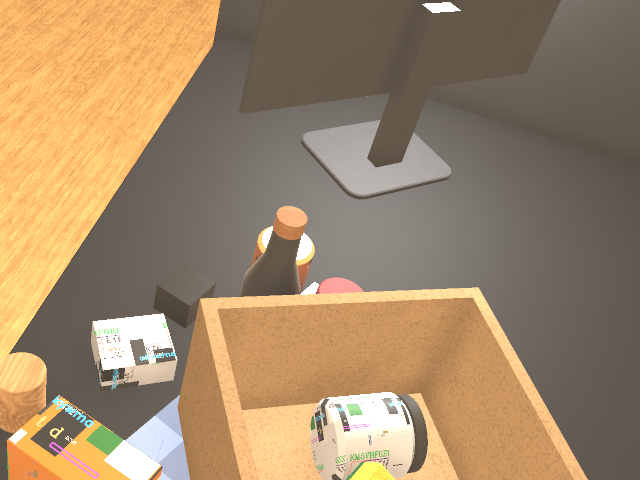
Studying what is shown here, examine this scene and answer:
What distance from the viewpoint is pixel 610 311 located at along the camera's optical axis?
3.656 ft

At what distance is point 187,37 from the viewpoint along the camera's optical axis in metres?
3.231

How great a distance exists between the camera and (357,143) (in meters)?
1.262

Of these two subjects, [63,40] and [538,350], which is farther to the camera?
[63,40]

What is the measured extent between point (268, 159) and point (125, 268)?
0.332m

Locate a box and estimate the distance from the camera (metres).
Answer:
(133, 351), 0.806 metres

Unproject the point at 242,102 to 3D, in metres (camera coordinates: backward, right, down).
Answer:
(-1.008, -0.102, -0.182)

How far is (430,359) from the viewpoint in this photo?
2.820 ft

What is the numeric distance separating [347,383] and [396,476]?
0.120 m

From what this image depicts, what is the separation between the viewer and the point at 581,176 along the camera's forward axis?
1383mm

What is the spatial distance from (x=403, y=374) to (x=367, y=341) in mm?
91

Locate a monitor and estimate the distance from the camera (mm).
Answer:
(384, 61), 1104 mm

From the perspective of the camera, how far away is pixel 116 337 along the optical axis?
0.814 meters

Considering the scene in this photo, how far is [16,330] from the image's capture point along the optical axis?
6.298 ft

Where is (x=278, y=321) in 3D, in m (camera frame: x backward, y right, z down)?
(-0.736, -0.040, 0.079)

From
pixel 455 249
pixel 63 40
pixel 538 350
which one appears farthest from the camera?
pixel 63 40

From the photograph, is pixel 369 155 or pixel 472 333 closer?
pixel 472 333

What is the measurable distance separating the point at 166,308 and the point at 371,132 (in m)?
0.552

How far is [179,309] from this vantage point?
0.882 metres
